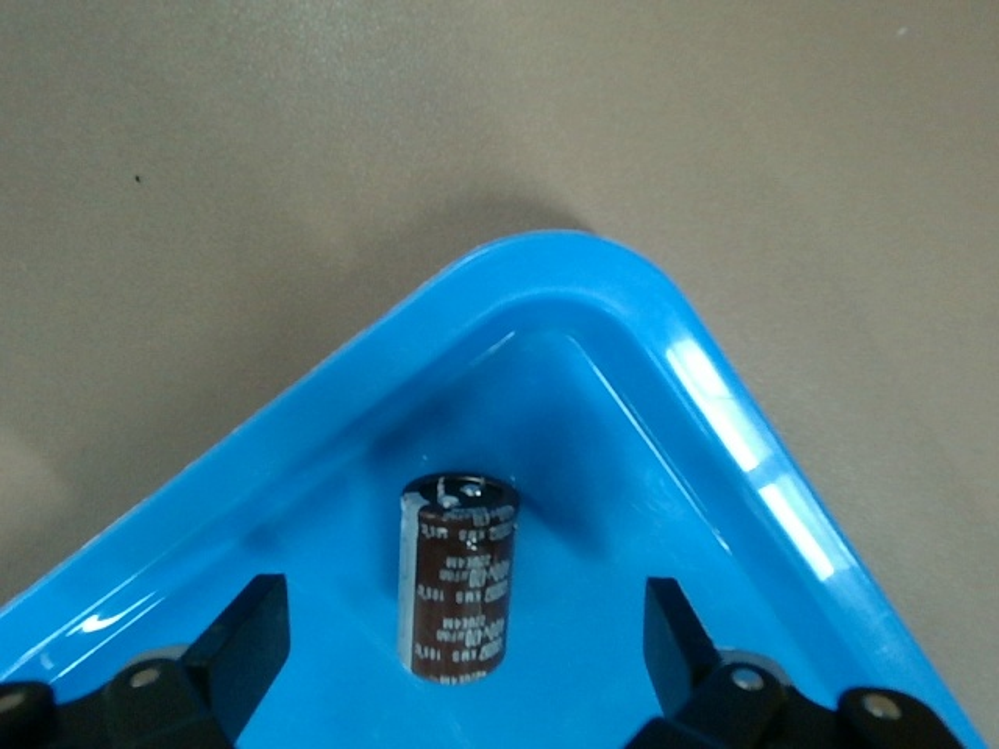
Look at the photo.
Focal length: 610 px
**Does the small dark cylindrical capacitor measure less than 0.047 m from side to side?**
Yes

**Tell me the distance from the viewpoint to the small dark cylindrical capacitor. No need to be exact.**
0.14 m

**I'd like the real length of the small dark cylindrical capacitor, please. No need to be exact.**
0.05 m

